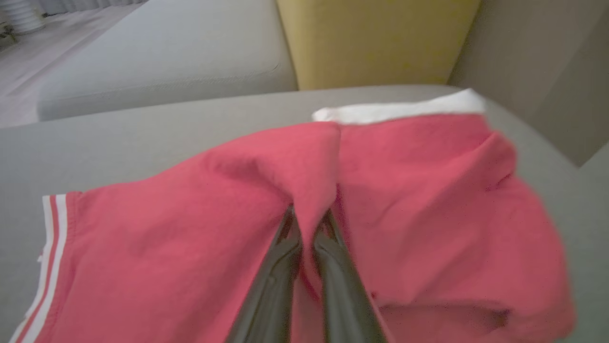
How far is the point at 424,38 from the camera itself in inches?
15.71

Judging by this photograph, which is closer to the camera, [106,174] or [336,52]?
[106,174]

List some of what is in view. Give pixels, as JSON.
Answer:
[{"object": "blurred white band", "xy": [395, 112]}]

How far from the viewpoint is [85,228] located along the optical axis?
0.475ft

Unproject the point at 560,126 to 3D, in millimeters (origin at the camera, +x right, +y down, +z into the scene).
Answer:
(383, -97, 331)

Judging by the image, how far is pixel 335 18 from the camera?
0.369 meters

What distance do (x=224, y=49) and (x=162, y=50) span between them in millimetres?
132

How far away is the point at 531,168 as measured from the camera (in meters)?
0.228

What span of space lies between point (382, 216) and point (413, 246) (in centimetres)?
2.3

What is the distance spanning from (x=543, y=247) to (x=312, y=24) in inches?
16.75

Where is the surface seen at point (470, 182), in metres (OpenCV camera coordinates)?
(0.106, -0.005, 0.149)

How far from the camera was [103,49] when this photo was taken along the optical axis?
20.30 inches

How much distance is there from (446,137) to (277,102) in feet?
0.717

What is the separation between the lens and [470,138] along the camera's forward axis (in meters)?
0.166

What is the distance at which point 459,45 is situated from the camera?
422 mm

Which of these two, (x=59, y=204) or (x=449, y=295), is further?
(x=59, y=204)

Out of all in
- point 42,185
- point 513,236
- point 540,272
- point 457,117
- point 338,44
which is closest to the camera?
point 540,272

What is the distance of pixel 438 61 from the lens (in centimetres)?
43.7
